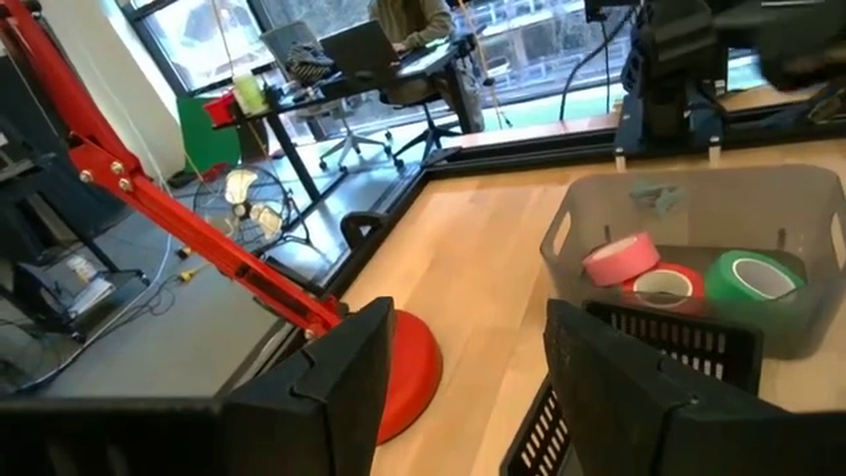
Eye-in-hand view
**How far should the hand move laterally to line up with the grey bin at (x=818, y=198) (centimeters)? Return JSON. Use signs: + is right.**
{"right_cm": 29.6}

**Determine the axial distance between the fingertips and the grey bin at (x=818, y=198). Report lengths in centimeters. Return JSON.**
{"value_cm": 22.8}

